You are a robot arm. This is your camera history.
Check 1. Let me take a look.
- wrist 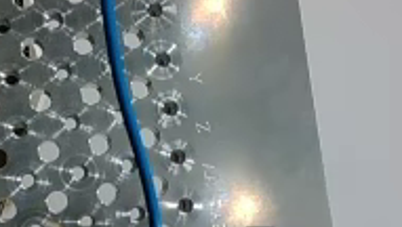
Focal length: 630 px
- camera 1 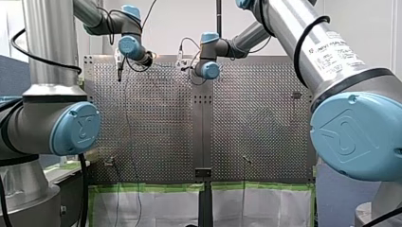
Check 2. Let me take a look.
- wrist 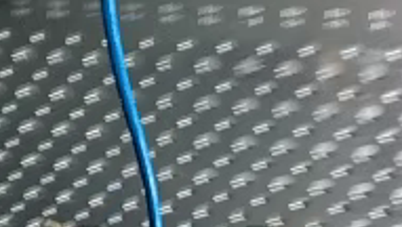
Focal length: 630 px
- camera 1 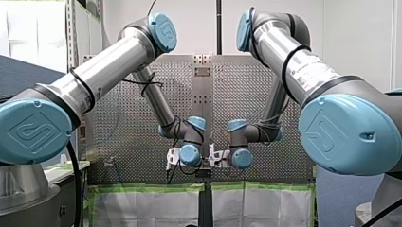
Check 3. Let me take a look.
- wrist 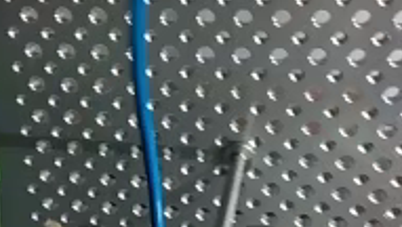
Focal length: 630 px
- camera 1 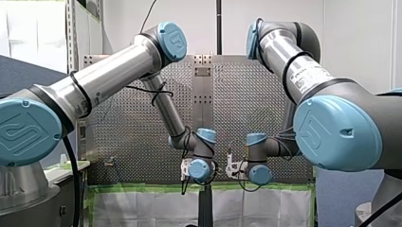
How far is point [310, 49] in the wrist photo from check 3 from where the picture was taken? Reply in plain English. The camera is 0.344 m from point [310, 49] in the wrist photo from check 3.
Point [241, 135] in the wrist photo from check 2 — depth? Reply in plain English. Looks like 0.328 m.
